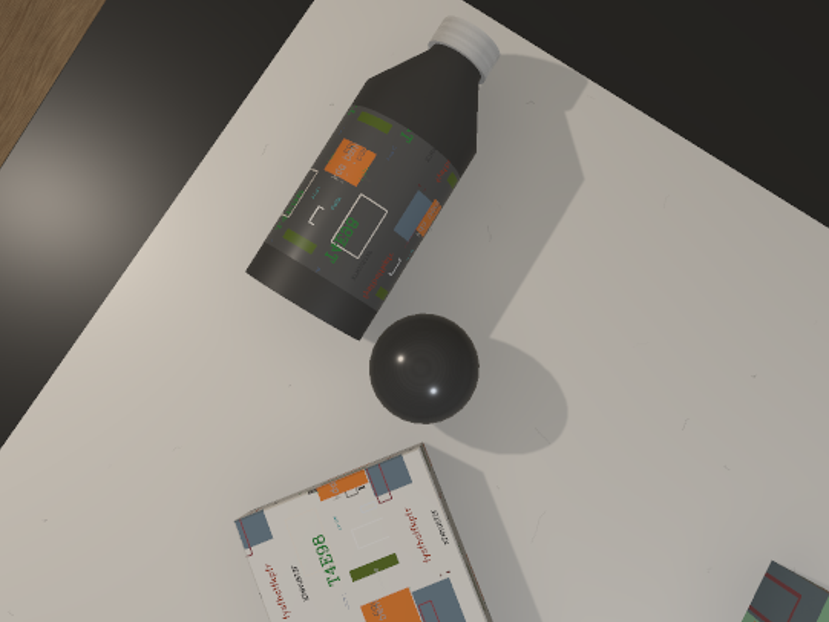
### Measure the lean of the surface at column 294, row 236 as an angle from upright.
65 degrees

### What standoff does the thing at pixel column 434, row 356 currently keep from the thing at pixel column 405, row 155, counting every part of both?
0.6 centimeters

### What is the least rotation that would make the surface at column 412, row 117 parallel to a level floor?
7 degrees

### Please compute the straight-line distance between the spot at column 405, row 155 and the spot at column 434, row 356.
8.2 centimeters

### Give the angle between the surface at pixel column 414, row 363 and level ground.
8 degrees

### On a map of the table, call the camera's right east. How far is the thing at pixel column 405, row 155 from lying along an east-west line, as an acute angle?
58 degrees

